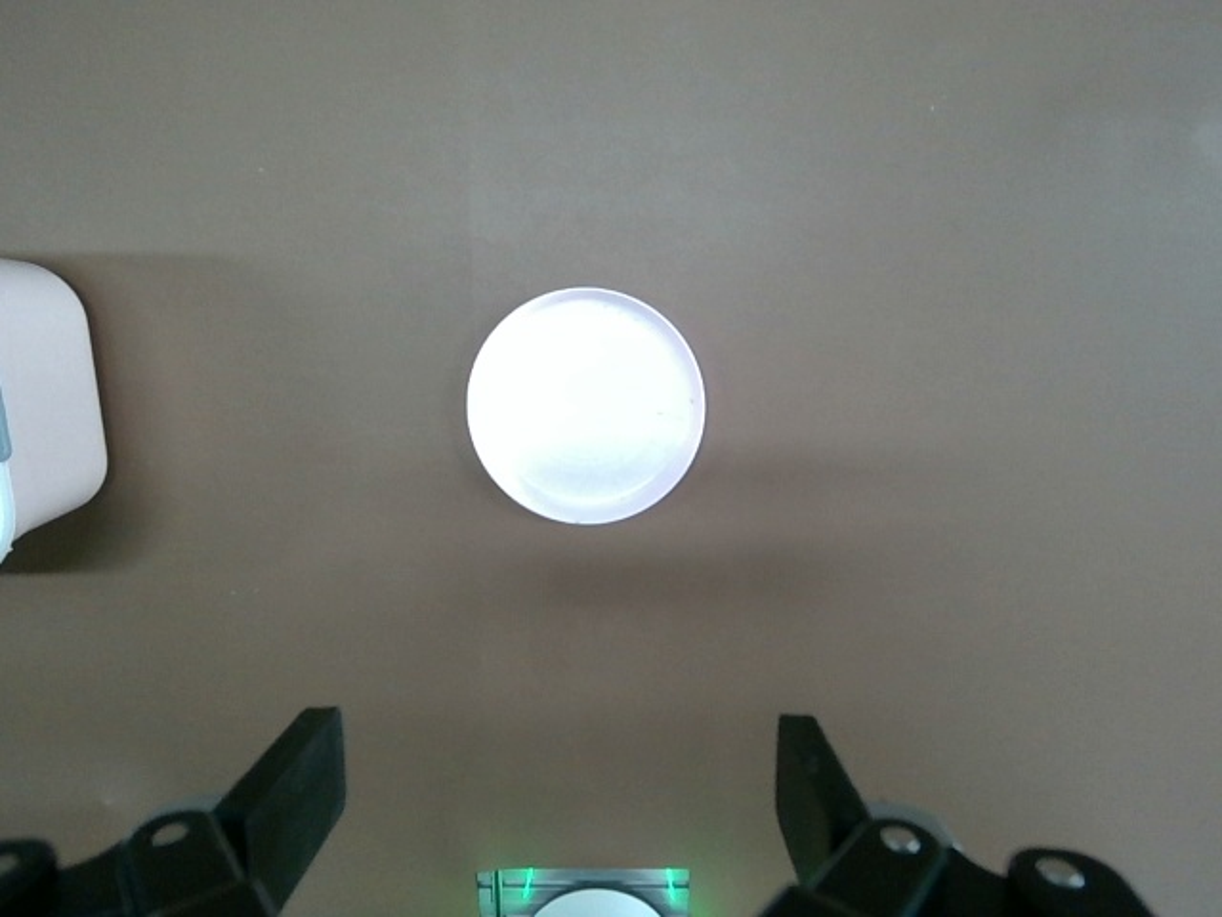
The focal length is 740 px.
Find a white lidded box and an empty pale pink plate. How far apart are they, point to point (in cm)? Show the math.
White lidded box: pixel (48, 413), depth ≈ 51.6 cm
Empty pale pink plate: pixel (589, 405), depth ≈ 58.9 cm
Offset in the image plane ≈ 37.9 cm
Depth offset = 58.9 - 51.6 = 7.3 cm
Straight-line distance = sqrt(offset in the image plane^2 + depth offset^2) = sqrt(37.9^2 + 7.3^2) = 38.6 cm
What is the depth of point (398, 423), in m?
0.597
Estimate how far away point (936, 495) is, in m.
0.604
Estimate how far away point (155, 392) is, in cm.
59.5
